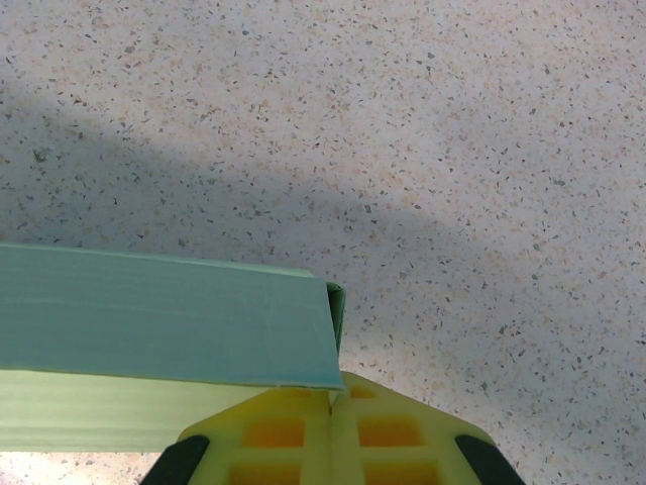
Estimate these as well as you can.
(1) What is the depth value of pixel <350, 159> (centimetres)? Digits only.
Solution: 21.8
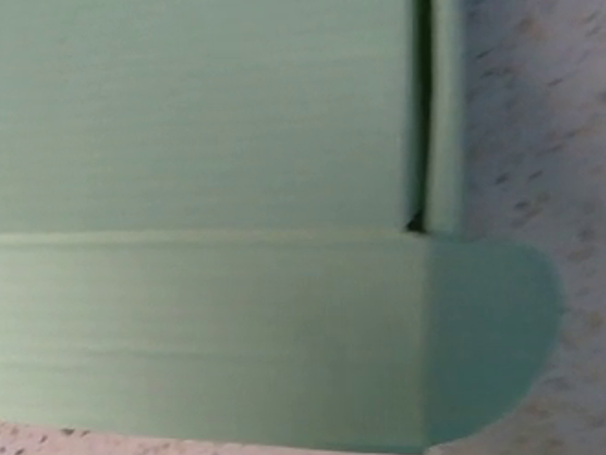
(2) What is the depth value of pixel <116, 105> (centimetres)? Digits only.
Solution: 15.1
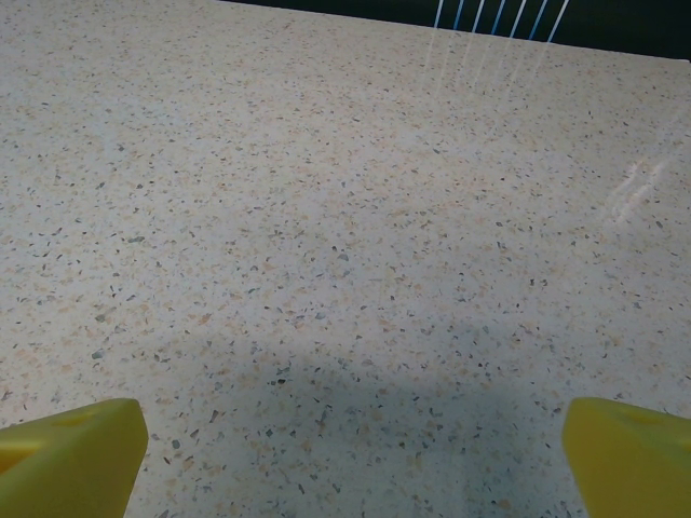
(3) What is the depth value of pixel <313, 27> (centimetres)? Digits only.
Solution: 36.3
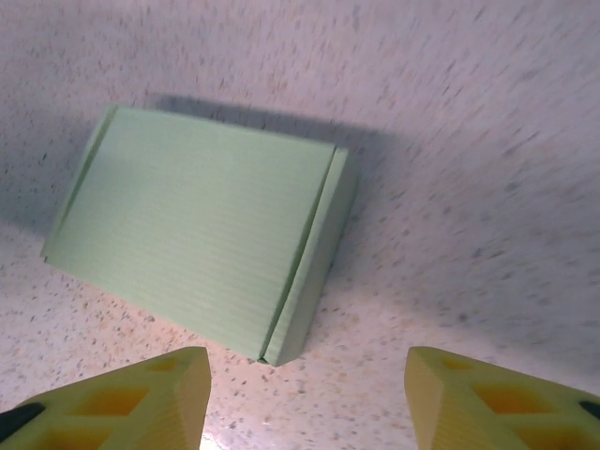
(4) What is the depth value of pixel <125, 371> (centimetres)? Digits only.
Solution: 7.7
